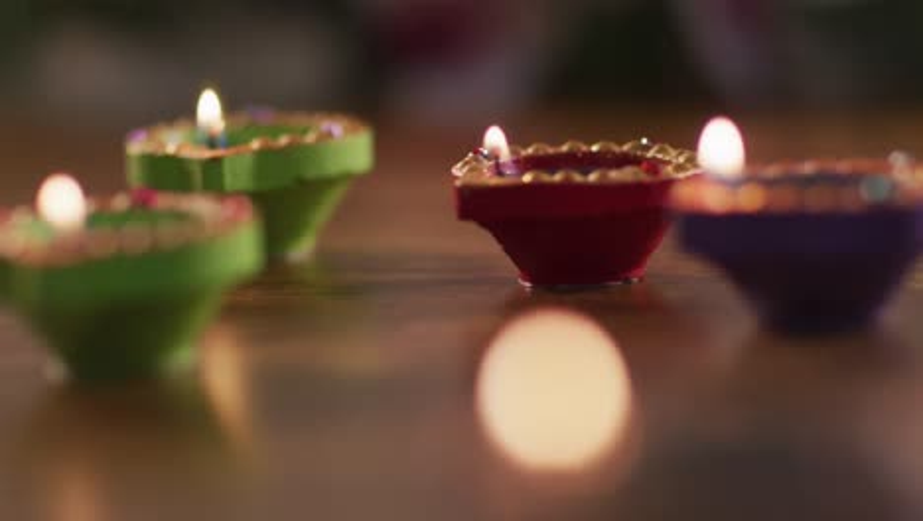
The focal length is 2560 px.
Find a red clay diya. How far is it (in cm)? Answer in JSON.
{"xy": [572, 206], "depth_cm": 70.2}
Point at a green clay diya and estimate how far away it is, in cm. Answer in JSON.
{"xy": [259, 164], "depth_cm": 75.9}
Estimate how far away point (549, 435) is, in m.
0.60
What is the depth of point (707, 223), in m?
0.64
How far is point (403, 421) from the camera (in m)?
0.62
